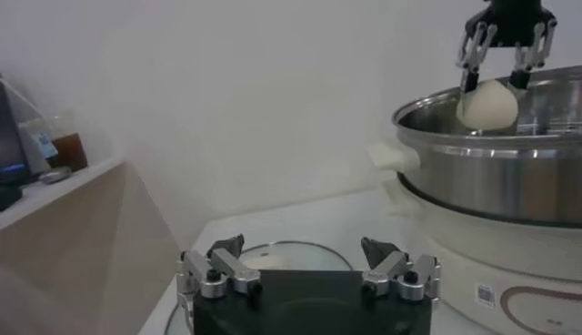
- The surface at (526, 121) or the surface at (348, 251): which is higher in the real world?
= surface at (526, 121)
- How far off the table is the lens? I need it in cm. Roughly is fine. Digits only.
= 32
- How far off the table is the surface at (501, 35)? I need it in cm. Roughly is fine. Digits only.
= 28
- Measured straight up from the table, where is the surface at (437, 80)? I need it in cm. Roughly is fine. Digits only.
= 20
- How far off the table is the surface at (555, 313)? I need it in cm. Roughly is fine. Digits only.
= 6
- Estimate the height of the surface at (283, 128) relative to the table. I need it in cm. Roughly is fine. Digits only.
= 18
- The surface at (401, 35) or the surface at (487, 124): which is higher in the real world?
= surface at (401, 35)
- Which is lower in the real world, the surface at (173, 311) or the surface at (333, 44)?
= surface at (173, 311)
